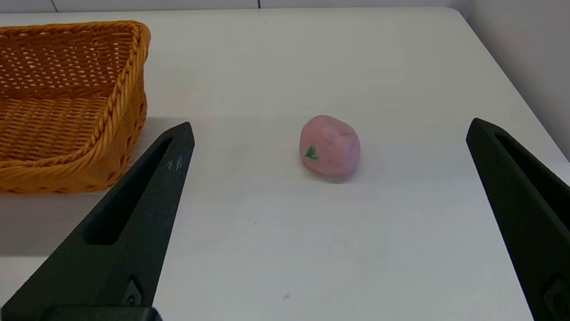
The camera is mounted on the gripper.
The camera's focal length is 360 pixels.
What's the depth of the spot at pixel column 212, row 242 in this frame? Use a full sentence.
In camera coordinates, the spot at pixel column 212, row 242 has a depth of 29.3 cm.
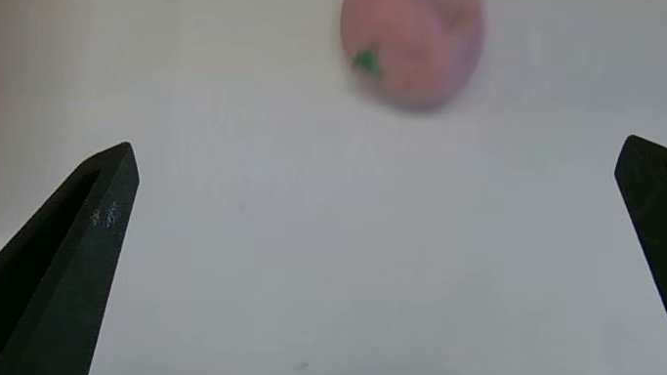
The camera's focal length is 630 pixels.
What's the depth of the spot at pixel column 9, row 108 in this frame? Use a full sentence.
In camera coordinates, the spot at pixel column 9, row 108 has a depth of 27.3 cm.
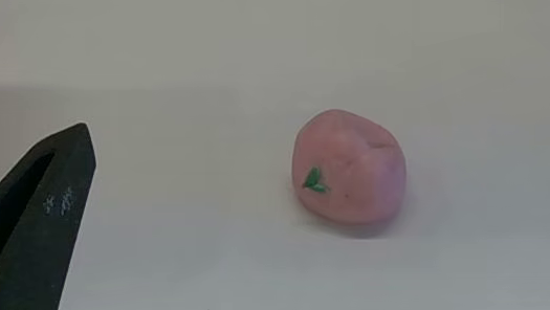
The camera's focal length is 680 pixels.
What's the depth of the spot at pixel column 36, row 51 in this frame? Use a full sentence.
In camera coordinates, the spot at pixel column 36, row 51 has a depth of 47.8 cm.
